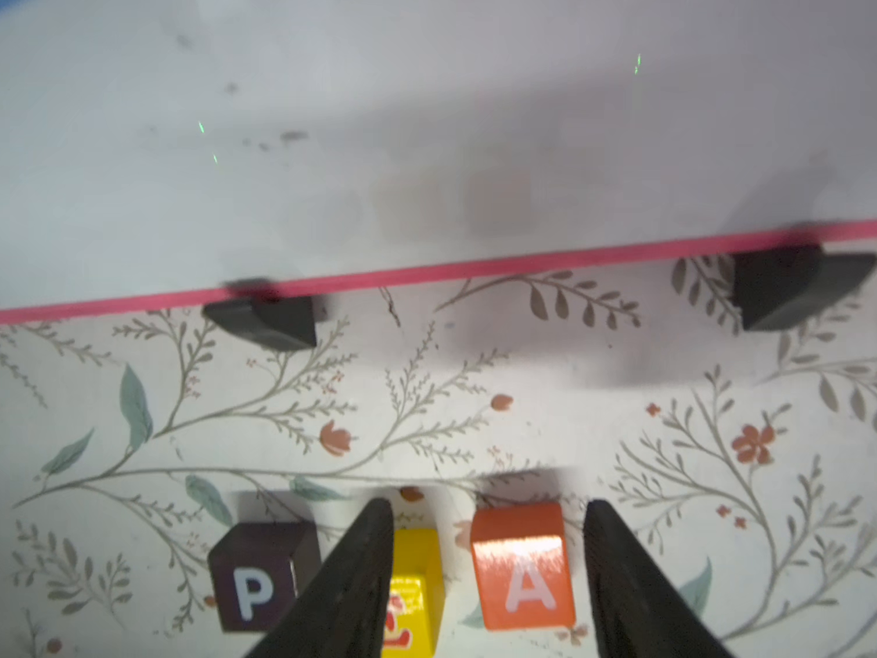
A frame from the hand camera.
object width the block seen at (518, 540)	2.9 cm.
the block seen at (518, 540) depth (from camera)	11.9 cm.
